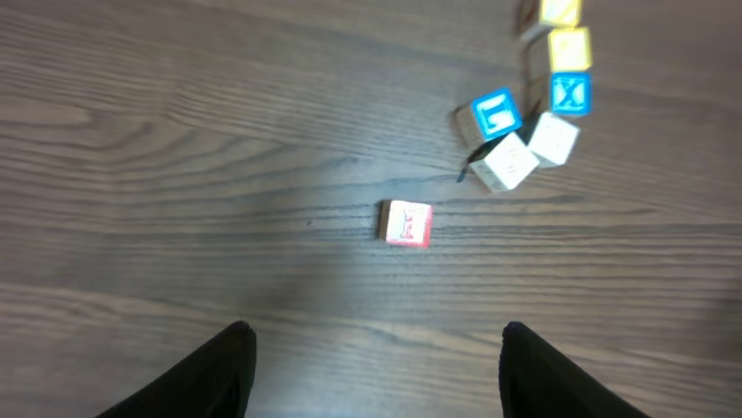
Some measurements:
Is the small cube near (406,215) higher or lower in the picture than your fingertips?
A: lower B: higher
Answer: B
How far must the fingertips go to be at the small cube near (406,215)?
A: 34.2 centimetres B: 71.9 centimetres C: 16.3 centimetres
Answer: C
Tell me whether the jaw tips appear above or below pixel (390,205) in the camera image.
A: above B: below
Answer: B
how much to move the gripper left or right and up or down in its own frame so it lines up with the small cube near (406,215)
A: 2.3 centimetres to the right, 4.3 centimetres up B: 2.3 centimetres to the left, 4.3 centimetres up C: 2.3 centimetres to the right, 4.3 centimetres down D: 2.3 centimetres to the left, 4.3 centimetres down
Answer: C
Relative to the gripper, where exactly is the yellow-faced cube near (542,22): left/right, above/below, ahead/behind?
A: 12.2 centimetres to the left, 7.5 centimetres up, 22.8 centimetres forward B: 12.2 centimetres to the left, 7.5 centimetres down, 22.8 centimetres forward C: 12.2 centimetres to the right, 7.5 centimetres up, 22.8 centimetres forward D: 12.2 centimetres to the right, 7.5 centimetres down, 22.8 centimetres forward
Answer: C
